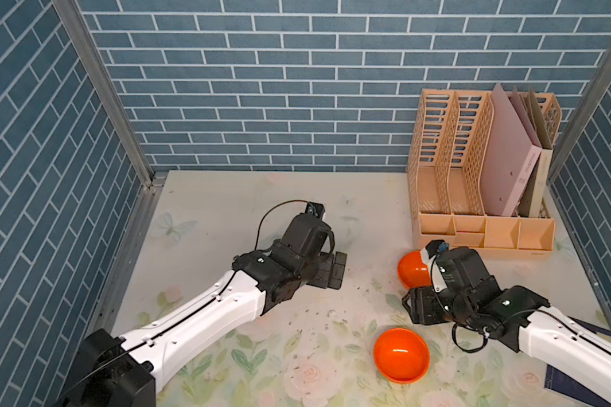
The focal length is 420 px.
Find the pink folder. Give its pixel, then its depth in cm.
(514, 153), 89.5 cm
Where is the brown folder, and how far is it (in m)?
(532, 204), 0.988 m
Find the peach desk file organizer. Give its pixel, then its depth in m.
(552, 110), 1.045 m
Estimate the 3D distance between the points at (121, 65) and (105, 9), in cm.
13.2
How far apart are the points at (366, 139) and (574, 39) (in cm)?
53.4
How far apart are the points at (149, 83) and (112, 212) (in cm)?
34.4
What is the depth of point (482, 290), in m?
0.64
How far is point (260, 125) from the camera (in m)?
1.14
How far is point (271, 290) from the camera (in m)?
0.58
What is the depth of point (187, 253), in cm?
109.8
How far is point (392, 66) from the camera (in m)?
1.00
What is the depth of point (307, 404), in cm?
83.4
